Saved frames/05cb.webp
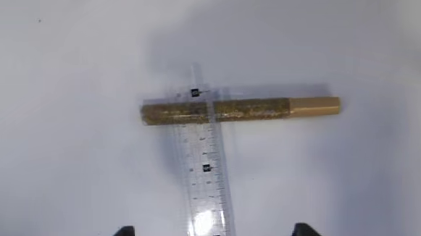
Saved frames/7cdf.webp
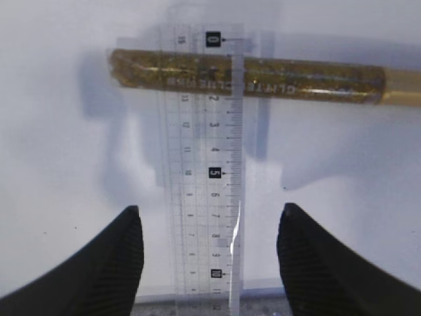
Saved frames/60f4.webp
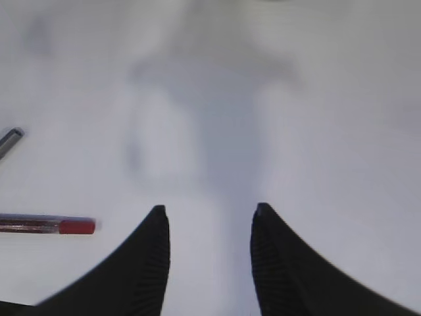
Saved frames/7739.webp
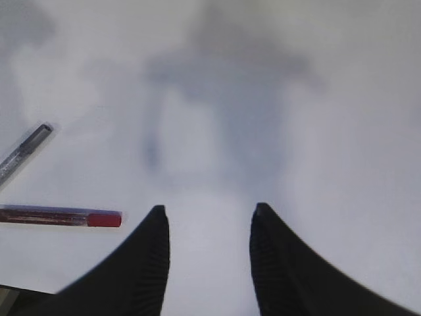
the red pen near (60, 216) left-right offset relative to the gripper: Left 0.15 meters
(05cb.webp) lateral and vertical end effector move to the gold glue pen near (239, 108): Right 0.02 meters, up 0.01 meters
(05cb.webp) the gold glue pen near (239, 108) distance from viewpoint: 0.23 meters
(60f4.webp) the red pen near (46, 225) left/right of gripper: Left
